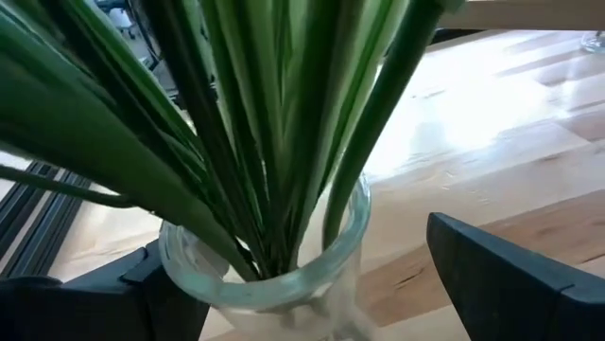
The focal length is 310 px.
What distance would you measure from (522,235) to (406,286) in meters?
0.089

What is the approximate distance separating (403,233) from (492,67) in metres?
0.292

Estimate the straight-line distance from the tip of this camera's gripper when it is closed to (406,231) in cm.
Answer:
13.4

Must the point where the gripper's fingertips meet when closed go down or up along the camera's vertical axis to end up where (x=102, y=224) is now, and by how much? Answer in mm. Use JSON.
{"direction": "down", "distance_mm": 29}

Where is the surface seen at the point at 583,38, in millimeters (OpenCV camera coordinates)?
(363, -175, 394)

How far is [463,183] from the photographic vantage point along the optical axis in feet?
0.819

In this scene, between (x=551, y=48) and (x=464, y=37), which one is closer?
(x=551, y=48)

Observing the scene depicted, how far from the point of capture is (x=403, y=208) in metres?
0.241

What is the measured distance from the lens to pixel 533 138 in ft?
0.901

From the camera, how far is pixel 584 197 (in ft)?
0.720

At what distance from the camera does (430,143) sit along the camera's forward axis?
29.4cm

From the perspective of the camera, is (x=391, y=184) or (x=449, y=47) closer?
(x=391, y=184)

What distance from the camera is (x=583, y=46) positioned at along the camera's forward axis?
38.1 cm

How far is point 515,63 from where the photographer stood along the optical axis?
1.256 feet

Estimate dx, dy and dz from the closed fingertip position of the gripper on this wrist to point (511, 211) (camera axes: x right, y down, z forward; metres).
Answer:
(0.141, 0.009, 0.112)

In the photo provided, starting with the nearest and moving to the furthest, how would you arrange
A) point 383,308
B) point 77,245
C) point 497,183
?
point 383,308 < point 497,183 < point 77,245

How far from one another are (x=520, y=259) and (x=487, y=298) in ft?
0.046

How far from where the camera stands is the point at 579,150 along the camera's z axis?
0.254 metres

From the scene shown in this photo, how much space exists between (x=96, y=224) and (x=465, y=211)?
1.063 ft

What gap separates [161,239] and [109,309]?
0.096ft

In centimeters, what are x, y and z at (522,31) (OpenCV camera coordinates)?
(32.4, -20.9, 44.9)

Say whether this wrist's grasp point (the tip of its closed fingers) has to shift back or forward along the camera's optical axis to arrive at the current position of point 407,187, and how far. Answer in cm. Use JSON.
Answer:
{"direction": "forward", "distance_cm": 14.8}

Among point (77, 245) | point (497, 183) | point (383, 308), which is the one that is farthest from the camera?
point (77, 245)

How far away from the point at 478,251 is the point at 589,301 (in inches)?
1.05

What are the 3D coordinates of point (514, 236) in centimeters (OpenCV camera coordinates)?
(14.3, 4.3, 20.6)

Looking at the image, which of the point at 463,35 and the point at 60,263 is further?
the point at 463,35

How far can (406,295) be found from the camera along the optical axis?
7.44 inches
